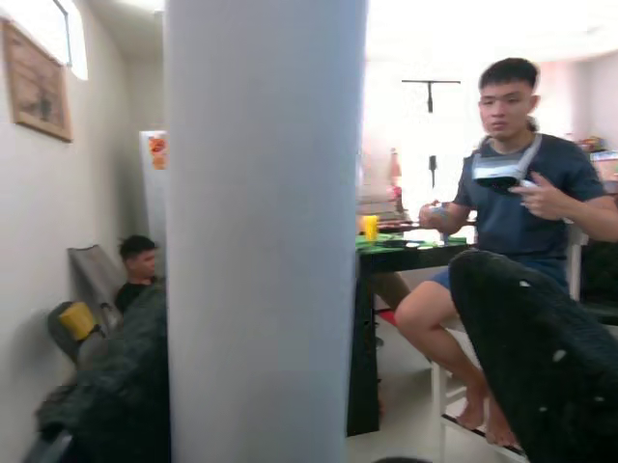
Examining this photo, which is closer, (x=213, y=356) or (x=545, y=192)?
(x=213, y=356)

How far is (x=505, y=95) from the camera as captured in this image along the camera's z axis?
43.96 inches

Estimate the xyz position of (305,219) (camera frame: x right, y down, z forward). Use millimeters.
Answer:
(-1, -2, 58)

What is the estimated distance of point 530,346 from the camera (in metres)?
0.069

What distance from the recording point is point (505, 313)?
0.252 ft

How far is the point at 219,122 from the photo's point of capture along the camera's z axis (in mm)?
56

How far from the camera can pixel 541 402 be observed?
6.6cm

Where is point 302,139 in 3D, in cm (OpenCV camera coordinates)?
(-0.1, -1.3, 5.7)

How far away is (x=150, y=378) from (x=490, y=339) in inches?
2.59

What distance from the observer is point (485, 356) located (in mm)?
84

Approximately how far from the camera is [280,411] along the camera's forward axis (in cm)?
6.0

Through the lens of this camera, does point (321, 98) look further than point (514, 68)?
No

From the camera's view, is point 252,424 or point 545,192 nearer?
point 252,424

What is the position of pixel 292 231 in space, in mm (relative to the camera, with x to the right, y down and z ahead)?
(-3, 0, 57)

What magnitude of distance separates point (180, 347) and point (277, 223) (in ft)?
0.085

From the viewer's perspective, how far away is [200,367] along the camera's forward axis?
0.198 ft

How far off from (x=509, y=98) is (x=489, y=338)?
4.049 feet

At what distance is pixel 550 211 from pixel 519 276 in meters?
1.074

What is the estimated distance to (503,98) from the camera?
112.4 cm
